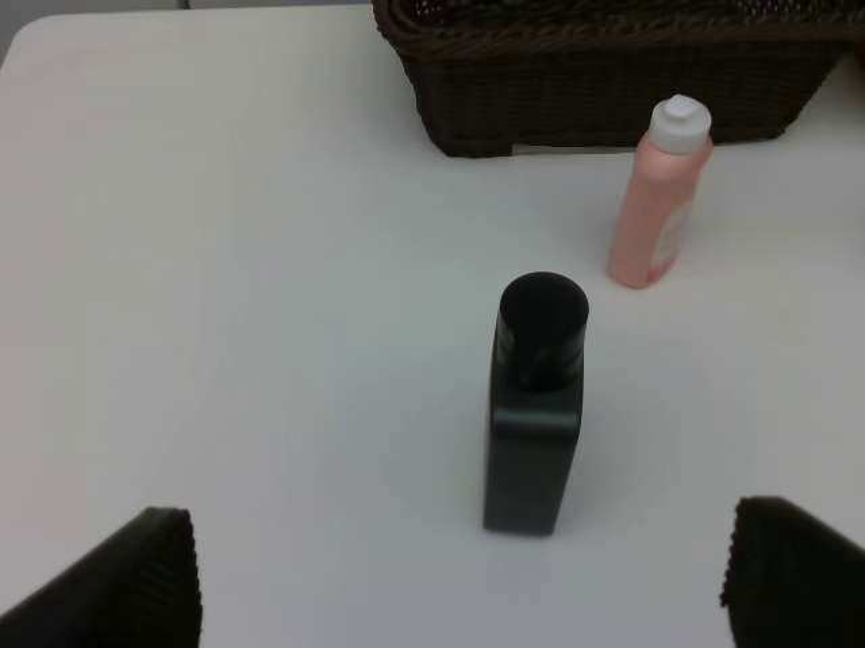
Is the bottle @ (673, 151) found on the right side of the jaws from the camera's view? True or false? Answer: true
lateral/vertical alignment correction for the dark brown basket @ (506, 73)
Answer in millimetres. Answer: 37 right, 25 up
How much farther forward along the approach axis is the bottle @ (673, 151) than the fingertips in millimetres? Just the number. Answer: 283
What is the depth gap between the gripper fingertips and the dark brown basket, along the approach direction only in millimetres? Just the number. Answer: 387
